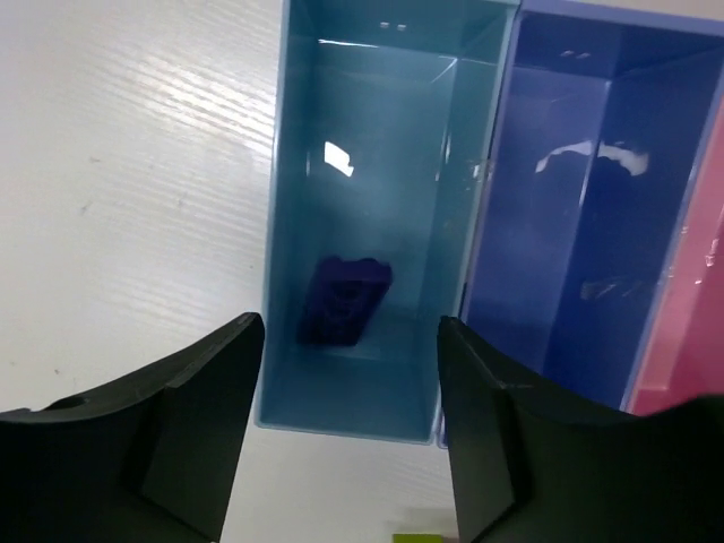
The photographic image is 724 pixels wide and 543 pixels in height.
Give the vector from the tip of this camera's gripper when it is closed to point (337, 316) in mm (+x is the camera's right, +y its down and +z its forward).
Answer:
(-6, 4, 75)

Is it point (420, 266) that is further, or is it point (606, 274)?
point (420, 266)

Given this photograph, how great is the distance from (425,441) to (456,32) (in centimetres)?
16.2

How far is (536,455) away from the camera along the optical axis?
0.062m

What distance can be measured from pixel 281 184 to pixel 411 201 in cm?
8.3

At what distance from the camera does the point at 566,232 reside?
0.225 m

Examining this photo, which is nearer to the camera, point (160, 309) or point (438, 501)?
point (160, 309)

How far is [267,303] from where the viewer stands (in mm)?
166

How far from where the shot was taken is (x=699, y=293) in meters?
0.233

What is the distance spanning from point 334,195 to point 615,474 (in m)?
0.188

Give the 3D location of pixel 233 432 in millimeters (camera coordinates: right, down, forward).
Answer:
(-35, 43, 120)

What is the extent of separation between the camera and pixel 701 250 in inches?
8.97

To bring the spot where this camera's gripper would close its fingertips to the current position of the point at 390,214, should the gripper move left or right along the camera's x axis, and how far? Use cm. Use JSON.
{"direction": "right", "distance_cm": 2.1}

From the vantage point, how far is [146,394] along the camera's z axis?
8.0 centimetres

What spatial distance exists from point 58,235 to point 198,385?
18.9 centimetres

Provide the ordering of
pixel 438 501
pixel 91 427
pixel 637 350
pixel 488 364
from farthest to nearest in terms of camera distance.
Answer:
pixel 438 501 > pixel 637 350 > pixel 488 364 > pixel 91 427

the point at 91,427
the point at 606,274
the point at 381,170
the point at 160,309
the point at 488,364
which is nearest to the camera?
the point at 91,427

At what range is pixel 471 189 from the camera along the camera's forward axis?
160 millimetres

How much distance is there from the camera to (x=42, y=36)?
0.673 feet

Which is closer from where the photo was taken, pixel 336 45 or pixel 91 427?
pixel 91 427

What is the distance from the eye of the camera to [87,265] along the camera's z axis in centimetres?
23.5

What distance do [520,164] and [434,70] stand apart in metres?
0.061

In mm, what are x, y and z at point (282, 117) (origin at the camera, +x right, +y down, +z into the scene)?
(-27, -53, 148)

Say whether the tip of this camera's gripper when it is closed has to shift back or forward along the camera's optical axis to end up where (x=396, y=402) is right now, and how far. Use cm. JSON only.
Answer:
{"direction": "forward", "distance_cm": 5.5}

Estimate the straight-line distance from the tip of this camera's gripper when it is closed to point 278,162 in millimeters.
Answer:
60

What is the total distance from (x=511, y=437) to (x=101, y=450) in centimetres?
6.2

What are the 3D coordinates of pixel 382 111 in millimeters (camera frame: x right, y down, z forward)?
(10, -78, 211)
